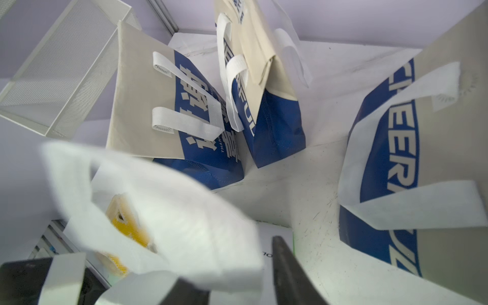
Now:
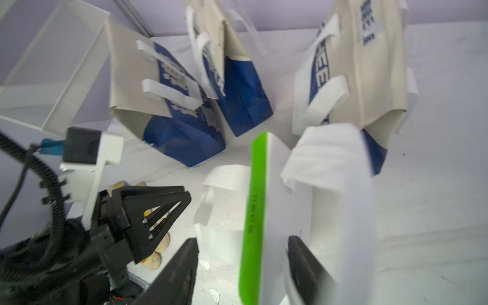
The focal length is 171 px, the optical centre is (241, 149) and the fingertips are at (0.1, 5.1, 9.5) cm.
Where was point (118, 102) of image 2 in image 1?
[115, 144]
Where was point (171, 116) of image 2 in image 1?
[183, 156]
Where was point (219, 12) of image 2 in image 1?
[268, 40]
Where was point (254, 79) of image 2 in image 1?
[295, 118]
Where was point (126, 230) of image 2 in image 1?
out of view
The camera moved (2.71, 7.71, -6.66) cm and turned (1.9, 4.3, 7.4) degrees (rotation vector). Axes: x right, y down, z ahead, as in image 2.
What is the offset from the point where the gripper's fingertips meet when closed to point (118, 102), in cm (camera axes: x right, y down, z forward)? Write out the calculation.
Same point in image 1: (115, 144)
Lens distortion: small
Corrected for the turn = (115, 144) rotated by (-1.9, -4.3, -7.4) degrees = (95, 168)
Disparity in y = 168 - 102 = 66 px
Pixels from centre = 168 - 149 = 19 px
Depth = (focal length × move down - pixels from centre × move ahead) / disparity = (171 × 7.71 - 19 × (-6.66)) / 66 = (1318.41 - (-126.54)) / 66 = 1444.95 / 66 = 21.9 cm
Right of the camera ≈ -15.7 cm
Down from the camera ≈ -5.6 cm
Offset = (right, down, depth) - fingertips = (-15.7, -5.6, 21.9) - (0.1, 5.1, 9.5) = (-15.8, -10.7, 12.4) cm
If I closed now, would that point be between the fingertips? no
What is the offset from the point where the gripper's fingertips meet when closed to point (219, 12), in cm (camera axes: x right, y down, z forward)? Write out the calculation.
Same point in image 1: (268, 40)
Lens distortion: small, but non-square pixels can throw off triangulation
Depth ≈ 20.6 cm
Right of the camera ≈ -2.5 cm
Down from the camera ≈ -15.4 cm
Offset = (right, down, depth) - fingertips = (-2.5, -15.4, 20.6) - (0.1, 5.1, 9.5) = (-2.6, -20.5, 11.1) cm
If I closed now, would that point be between the fingertips? no
